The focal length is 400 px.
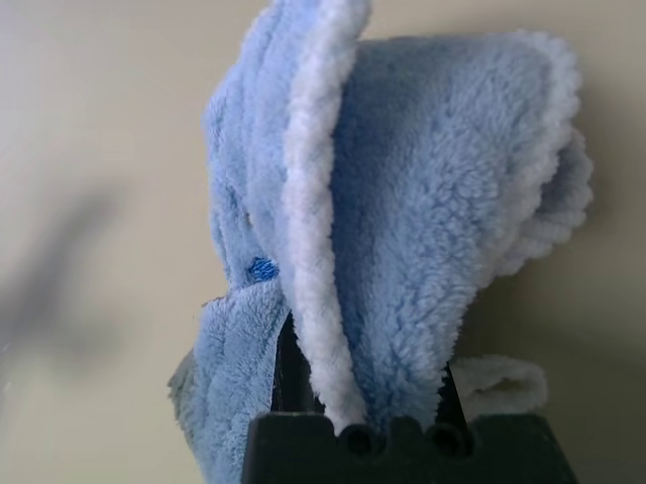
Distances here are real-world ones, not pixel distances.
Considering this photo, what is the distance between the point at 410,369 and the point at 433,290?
0.055 ft

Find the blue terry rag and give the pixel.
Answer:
(414,202)

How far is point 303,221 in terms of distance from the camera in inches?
3.15

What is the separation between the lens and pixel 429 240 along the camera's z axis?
80mm

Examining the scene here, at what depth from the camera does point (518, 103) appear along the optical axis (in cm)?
7.6

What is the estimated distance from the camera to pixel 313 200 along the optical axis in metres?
0.079

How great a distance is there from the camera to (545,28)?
12.6 centimetres

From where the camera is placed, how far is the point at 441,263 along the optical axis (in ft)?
0.261

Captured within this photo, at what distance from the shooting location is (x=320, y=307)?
0.265 ft

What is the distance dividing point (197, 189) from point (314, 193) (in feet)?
0.444

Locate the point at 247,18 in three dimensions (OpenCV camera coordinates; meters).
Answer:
(-0.036, -0.114, 0.201)

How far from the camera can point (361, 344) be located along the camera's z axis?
0.083 meters

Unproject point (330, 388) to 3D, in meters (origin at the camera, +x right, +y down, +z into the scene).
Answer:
(0.003, 0.030, 0.080)

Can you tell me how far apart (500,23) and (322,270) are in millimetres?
114
